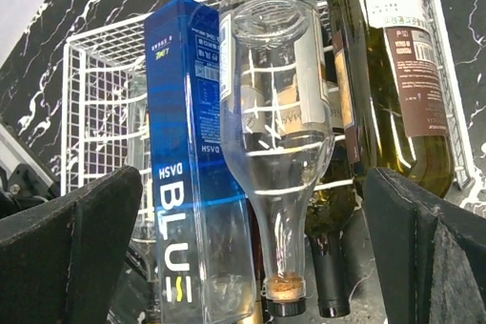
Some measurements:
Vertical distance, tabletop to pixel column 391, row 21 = 0.18 meters
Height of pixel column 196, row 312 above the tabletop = 0.17 meters
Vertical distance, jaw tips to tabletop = 0.32 meters
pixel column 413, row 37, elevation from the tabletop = 0.17 meters
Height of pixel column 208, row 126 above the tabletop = 0.16 meters
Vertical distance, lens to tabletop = 0.46 meters
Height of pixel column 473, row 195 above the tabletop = 0.00 meters
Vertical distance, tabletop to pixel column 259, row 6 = 0.18 meters
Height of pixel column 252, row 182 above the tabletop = 0.17 meters
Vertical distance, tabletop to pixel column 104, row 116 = 0.09 meters
